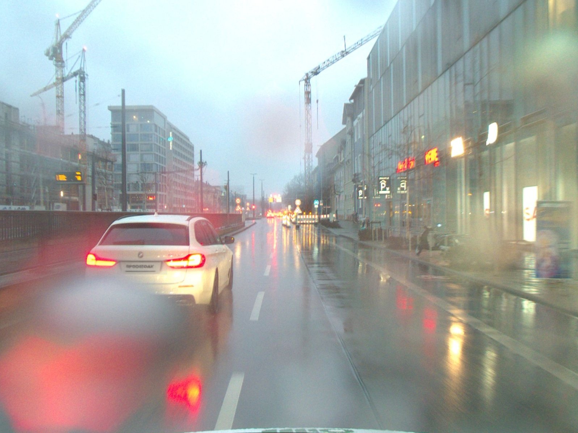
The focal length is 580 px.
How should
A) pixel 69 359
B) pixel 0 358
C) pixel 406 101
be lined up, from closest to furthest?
pixel 0 358
pixel 69 359
pixel 406 101

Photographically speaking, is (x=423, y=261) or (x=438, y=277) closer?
(x=438, y=277)

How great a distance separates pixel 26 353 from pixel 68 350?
0.46m

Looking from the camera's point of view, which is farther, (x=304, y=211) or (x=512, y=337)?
(x=304, y=211)

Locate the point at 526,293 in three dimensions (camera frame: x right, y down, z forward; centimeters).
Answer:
(478, 147, 1183)

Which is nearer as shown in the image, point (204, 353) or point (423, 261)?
point (204, 353)

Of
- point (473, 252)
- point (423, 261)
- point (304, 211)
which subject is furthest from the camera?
point (304, 211)

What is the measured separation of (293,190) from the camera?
211 ft

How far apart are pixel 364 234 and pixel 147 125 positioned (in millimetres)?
30199

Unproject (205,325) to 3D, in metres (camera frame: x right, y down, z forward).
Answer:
(-1.03, 1.28, 7.17)

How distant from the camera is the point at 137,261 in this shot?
23.5 ft

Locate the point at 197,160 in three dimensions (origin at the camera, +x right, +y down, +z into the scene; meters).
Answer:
(-1.15, -0.67, 7.27)

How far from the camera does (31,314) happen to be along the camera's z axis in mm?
7133

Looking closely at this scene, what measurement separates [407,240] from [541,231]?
14076 mm

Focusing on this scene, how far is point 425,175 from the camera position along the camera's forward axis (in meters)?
26.8

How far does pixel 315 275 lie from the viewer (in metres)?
73.3

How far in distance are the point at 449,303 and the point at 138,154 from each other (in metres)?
6.37

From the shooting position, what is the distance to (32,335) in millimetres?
6815

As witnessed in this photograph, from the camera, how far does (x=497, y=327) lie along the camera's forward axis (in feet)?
26.8

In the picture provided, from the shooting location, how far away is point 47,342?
6.87 metres

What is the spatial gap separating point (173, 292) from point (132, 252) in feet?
2.28

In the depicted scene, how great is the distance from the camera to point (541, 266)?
41.1 feet

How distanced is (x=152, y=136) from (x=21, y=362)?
2.90 metres
